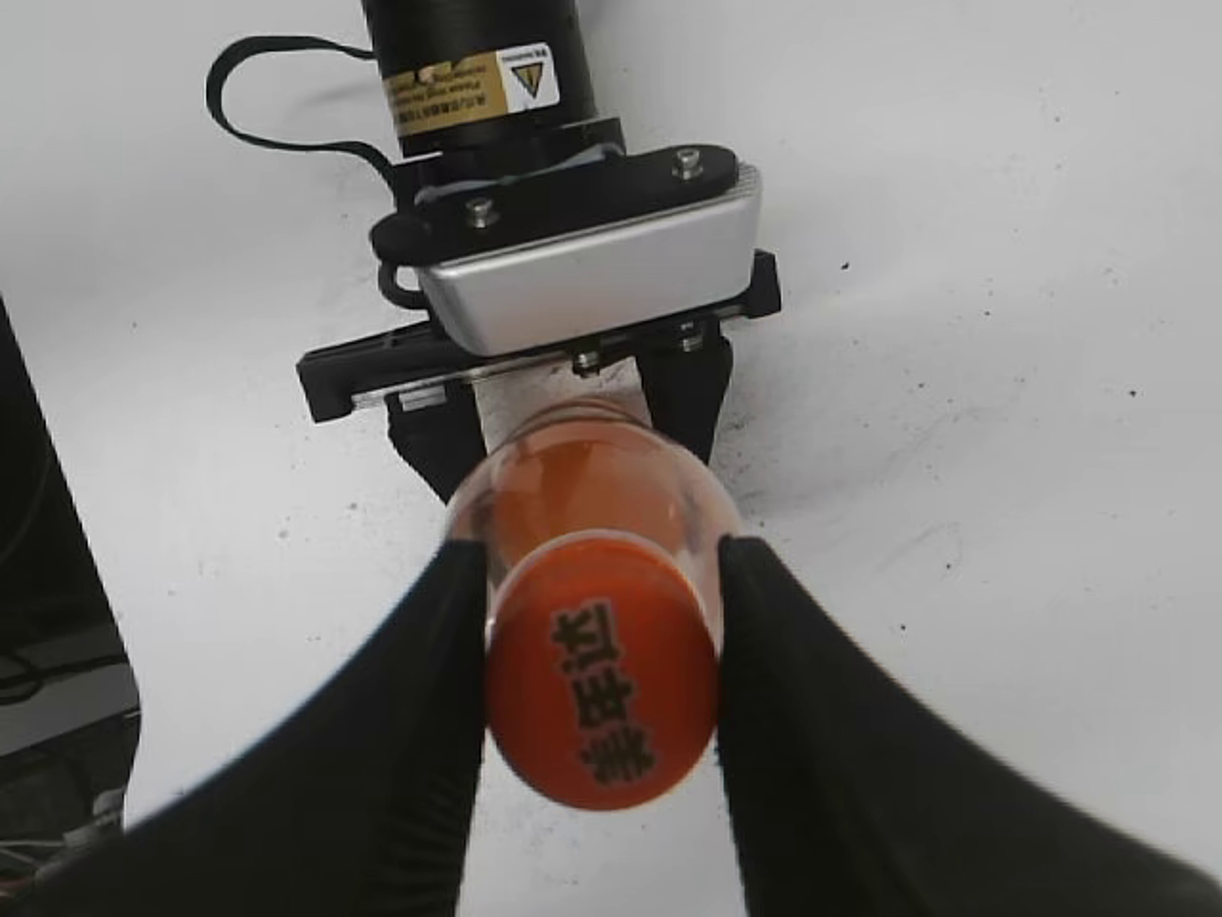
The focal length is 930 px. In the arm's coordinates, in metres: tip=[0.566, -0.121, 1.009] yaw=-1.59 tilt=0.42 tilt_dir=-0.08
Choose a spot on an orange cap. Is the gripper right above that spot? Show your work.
Orange cap: pixel (600, 669)
Going straight down, the gripper lands at: (606, 621)
Gap right in the image ≈ -0.001 m
Gap up in the image ≈ -0.001 m
Image right, in the arm's axes = (cos(yaw), sin(yaw)) = (cos(-1.59), sin(-1.59)) = (-0.019, -1.000)
Image up, in the arm's axes = (-sin(yaw), cos(yaw)) = (1.000, -0.019)
Move = gap right * image right + gap up * image up = -0.001 * (-0.019, -1.000) + (-0.001) * (1.000, -0.019) = (-0.001, 0.001) m
Target = tip + move = (0.566, -0.121) + (-0.001, 0.001) = (0.565, -0.120) m
Distance to move = sqrt((-0.001)^2 + 0.001^2) = 0.001 m
Lined up (within 0.02 m)? 0.001 < 0.02, so yes
